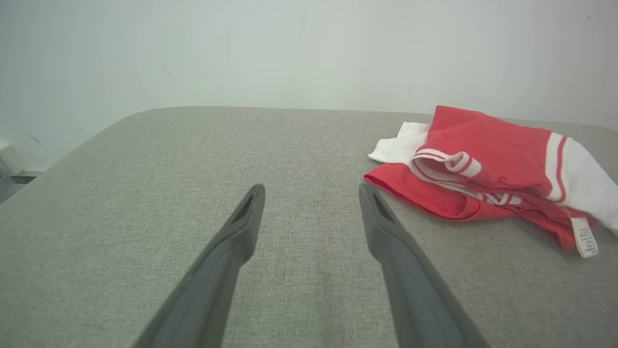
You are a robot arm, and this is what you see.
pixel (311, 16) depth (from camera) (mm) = 498
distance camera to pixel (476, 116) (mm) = 267
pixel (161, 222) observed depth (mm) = 201
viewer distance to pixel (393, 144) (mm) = 276
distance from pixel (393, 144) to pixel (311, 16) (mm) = 398
